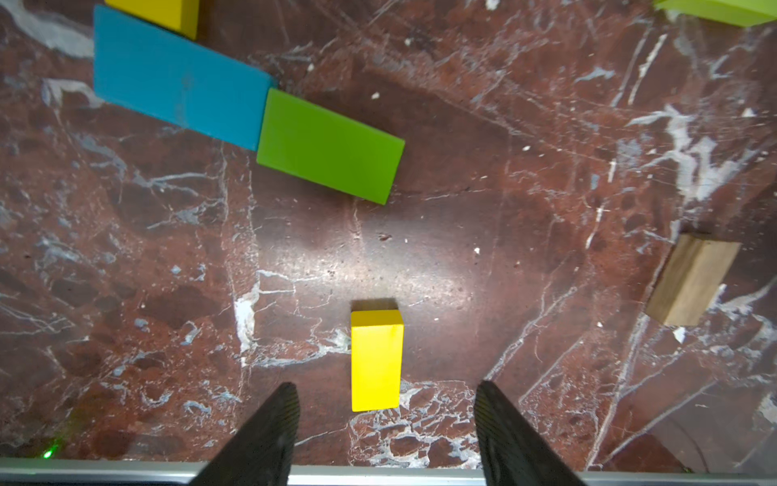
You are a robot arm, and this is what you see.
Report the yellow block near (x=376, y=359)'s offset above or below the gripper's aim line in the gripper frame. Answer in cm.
down by 4.2
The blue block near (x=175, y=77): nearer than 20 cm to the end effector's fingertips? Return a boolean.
true
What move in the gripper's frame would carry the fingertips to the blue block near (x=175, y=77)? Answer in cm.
left by 8.2, up by 9.4 and forward by 5.9
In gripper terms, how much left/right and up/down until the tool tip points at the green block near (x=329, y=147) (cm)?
left by 2.5 and up by 6.9
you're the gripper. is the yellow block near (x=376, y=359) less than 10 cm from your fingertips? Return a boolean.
true
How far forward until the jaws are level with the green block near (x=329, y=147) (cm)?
6.3
